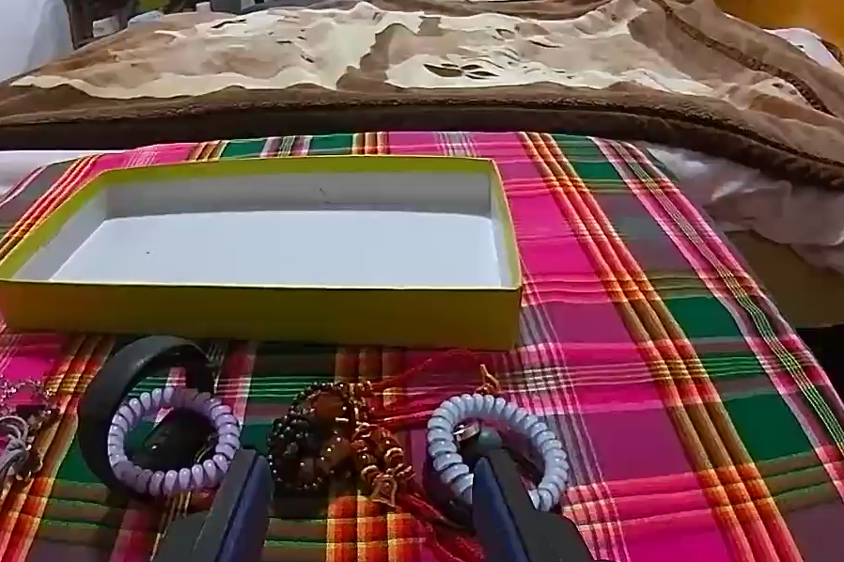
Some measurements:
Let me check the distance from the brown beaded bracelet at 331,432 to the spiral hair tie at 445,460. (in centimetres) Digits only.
4
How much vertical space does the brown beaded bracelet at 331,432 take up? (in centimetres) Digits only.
2
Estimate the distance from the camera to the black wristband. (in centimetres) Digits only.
21
